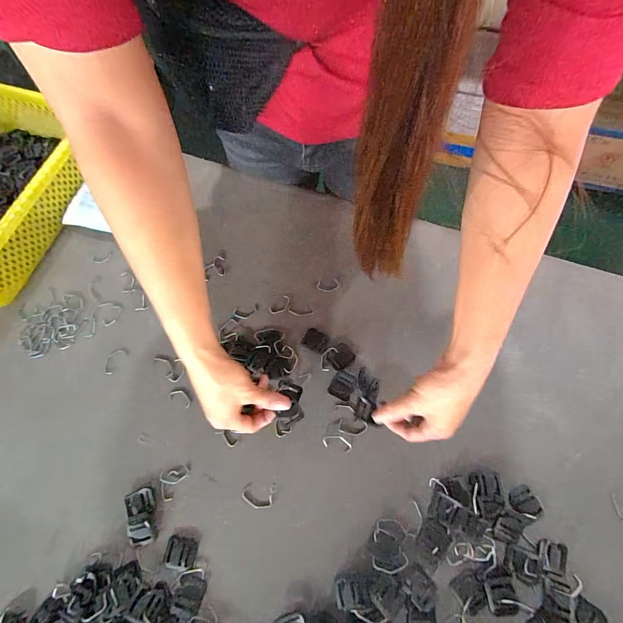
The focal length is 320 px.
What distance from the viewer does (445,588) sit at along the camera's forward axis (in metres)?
0.339

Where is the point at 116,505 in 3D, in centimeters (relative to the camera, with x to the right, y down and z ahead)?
(-23.5, 23.4, 38.9)

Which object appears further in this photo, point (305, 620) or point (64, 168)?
point (64, 168)

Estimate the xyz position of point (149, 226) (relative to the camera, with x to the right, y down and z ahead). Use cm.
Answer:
(-13.7, -7.2, 27.9)

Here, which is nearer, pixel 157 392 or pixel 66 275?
pixel 157 392

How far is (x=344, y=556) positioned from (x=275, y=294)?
0.339 metres

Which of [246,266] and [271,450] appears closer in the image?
[271,450]

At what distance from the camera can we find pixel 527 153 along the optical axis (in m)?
0.240

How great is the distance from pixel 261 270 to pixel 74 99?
293mm

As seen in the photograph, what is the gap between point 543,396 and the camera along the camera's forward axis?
0.405 metres

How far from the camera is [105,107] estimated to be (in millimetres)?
241

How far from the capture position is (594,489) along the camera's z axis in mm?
364

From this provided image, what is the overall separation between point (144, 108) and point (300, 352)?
30.5 centimetres

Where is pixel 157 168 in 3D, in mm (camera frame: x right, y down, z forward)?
(-128, -118, 275)

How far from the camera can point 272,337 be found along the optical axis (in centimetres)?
45.4

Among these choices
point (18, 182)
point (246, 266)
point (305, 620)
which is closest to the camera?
point (305, 620)

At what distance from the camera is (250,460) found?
40.2cm

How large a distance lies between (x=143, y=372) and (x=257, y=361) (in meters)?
0.160

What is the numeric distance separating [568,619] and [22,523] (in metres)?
0.624

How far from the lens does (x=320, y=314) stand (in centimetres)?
46.4

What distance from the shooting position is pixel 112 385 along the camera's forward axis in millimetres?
449

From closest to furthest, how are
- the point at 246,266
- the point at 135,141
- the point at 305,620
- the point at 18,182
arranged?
the point at 135,141 → the point at 305,620 → the point at 246,266 → the point at 18,182

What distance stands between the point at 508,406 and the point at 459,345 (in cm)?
17.6
